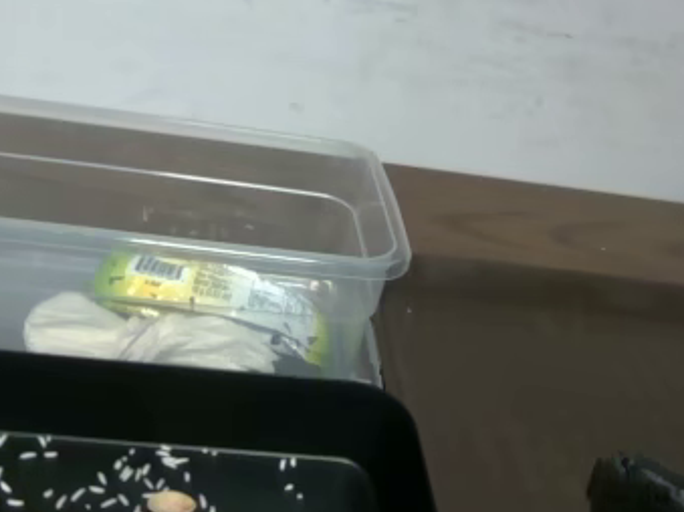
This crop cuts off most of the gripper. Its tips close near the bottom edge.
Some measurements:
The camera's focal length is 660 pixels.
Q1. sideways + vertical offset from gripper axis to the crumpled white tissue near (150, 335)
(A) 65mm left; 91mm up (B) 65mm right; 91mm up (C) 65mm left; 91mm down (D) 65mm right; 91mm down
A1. C

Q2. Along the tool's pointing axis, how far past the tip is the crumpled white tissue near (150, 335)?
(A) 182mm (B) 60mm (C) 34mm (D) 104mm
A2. A

